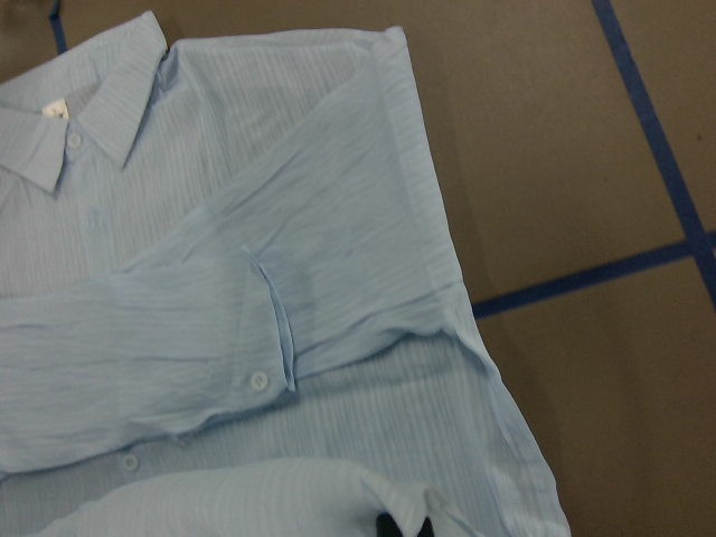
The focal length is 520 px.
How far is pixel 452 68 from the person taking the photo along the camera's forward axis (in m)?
0.343

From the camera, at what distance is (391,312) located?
327 millimetres

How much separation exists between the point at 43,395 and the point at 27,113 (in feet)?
0.780

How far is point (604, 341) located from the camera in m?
0.297

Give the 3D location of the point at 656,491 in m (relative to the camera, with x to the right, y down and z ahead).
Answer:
(0.162, 0.123, 0.281)

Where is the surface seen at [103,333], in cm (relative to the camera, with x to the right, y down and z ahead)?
(-19.2, 5.0, 38.8)

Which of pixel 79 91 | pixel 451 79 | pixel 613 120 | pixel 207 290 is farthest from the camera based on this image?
pixel 79 91

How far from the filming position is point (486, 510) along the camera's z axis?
30.1 centimetres

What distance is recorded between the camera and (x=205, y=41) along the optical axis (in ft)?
1.311

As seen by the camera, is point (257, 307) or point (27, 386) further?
point (27, 386)

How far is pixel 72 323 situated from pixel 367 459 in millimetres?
249

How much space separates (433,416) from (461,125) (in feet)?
0.609

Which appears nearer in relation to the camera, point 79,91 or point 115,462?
point 115,462

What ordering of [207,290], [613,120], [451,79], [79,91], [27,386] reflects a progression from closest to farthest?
[613,120], [451,79], [207,290], [27,386], [79,91]

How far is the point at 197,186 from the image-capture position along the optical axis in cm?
38.5

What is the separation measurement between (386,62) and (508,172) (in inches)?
4.42

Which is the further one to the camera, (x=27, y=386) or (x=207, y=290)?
(x=27, y=386)

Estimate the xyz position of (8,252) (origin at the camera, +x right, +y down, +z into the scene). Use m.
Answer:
(-0.290, -0.012, 0.427)

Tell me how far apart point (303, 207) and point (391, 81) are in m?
0.103

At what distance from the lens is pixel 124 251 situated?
0.395 meters

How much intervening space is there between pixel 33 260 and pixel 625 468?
44.9 cm

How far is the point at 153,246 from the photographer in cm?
38.8

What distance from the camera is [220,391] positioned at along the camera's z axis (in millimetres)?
352
